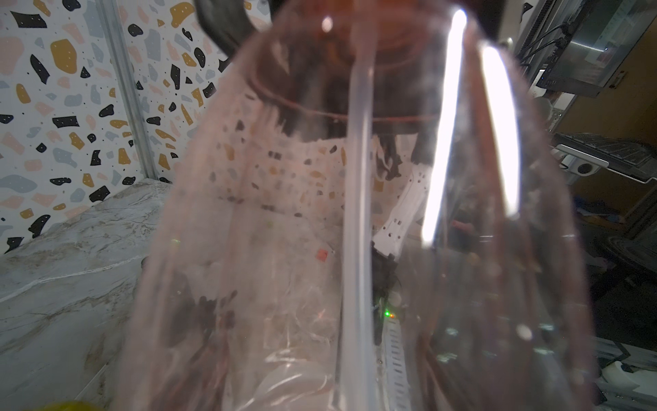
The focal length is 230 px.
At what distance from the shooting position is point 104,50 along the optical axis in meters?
0.634

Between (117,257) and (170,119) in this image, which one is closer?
(117,257)

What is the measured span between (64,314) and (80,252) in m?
0.160

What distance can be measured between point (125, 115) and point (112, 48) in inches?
6.61

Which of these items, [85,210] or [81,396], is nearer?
[81,396]

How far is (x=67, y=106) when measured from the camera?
1.891 ft

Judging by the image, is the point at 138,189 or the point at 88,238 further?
the point at 138,189

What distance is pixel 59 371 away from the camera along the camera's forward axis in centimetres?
34.8

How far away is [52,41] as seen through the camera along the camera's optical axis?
532mm

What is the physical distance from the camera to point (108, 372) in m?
0.359

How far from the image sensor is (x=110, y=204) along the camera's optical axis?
0.659m

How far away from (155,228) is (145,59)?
0.475 meters

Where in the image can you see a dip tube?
[356,213]

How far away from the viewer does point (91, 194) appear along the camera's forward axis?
0.663m

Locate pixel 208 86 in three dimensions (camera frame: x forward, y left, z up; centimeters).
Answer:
(69.8, 35.2, 36.4)

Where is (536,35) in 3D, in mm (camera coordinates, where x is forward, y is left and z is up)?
(487, -450, 356)

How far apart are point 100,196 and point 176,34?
0.495m

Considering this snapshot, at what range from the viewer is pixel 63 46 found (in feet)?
1.809
